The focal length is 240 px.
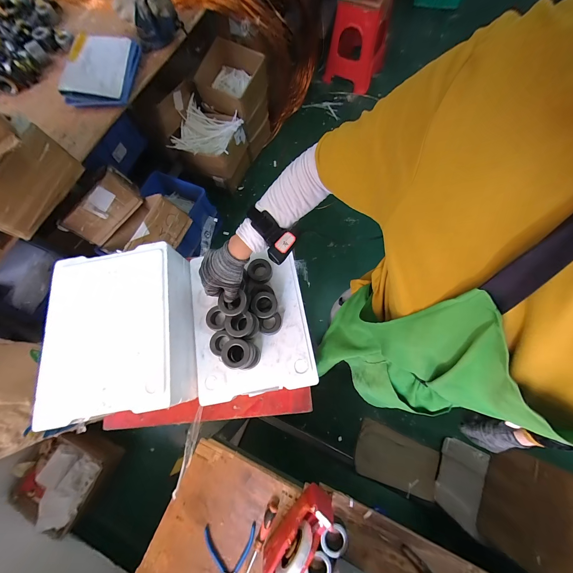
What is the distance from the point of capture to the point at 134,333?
0.540m

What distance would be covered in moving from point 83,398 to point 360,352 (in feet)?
1.875

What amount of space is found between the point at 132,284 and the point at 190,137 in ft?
3.963

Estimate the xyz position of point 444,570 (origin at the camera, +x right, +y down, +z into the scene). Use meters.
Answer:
(0.389, 0.701, 0.593)

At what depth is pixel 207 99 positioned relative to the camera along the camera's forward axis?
4.439 ft

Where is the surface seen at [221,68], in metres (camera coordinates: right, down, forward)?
(-0.369, -1.243, 1.370)

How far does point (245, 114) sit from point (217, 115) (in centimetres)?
17.7

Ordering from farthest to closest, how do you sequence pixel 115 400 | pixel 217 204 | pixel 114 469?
1. pixel 217 204
2. pixel 114 469
3. pixel 115 400

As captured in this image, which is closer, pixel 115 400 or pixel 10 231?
pixel 115 400

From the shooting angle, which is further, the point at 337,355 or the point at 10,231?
the point at 10,231

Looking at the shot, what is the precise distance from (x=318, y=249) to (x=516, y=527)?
4.508ft

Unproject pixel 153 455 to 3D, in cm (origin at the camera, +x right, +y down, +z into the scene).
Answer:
(-68.1, 86.8, 123.5)

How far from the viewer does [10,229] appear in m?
0.713

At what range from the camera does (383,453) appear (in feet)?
3.922

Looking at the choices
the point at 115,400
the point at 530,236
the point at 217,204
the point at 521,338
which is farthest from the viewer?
the point at 217,204

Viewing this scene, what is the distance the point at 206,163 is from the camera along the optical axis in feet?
4.623

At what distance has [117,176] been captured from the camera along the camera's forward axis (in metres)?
1.049

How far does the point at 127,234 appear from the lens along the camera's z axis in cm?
119.6

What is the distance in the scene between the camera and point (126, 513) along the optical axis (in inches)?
44.59

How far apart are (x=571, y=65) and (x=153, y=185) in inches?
61.52

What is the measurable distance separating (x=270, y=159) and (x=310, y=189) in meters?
1.568

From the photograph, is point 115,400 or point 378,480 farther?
point 378,480

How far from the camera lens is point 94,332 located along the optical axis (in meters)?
0.552
